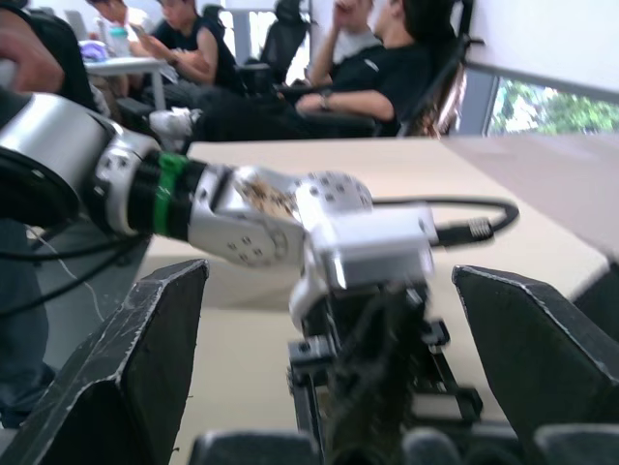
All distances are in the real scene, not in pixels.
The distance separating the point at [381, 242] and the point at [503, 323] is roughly 0.056 m.
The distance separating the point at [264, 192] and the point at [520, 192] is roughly 0.324 m.
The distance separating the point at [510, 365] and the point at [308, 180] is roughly 0.170 m.
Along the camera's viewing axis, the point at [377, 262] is 0.133 m out.
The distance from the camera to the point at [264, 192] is 0.228 m.
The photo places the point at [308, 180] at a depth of 0.233 m.
